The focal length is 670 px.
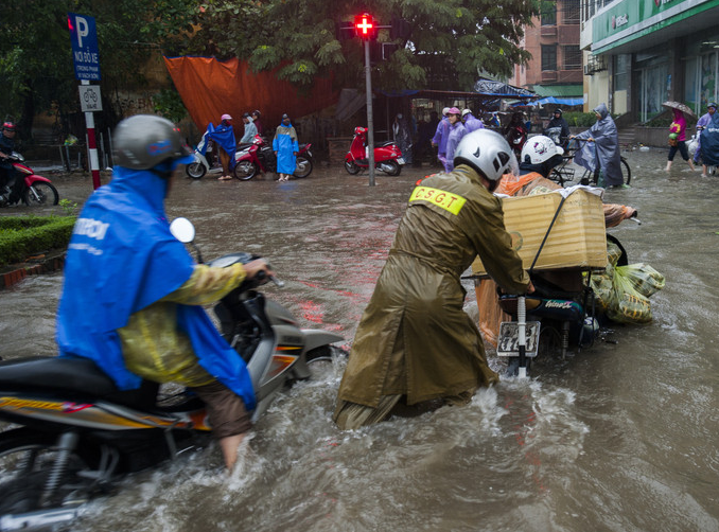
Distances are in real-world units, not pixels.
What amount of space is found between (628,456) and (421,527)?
1.14 meters

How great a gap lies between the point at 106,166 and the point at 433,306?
65.7ft

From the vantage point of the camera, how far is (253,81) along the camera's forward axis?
19838 millimetres

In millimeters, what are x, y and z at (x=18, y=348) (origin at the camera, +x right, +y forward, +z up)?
(-2475, 4886, -597)

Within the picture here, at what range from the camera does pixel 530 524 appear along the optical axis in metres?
2.64

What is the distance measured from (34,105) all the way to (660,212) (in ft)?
68.5

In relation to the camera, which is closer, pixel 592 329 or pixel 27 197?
pixel 592 329

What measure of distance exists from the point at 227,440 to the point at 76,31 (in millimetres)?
6512

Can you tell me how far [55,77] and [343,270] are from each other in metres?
18.1

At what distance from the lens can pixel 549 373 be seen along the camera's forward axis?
4113 mm

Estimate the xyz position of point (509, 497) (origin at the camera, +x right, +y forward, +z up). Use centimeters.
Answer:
(63, 283, -98)

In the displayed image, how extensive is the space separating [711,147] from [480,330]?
38.4 ft

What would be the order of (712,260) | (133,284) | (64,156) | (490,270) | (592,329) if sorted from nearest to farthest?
(133,284) < (490,270) < (592,329) < (712,260) < (64,156)

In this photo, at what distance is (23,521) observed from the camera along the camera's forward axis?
7.66 ft

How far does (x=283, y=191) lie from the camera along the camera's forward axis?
48.1 feet

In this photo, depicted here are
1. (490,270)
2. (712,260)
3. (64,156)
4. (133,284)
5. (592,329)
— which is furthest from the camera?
(64,156)

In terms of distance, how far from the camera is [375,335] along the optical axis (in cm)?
321

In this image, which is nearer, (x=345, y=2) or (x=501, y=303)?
(x=501, y=303)

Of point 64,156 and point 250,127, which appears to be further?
point 64,156

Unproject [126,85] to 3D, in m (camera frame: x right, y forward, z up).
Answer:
(-7.62, 21.96, 5.92)

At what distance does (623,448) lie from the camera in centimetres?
321

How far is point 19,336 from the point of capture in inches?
203

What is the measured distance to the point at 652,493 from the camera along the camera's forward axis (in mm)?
2813
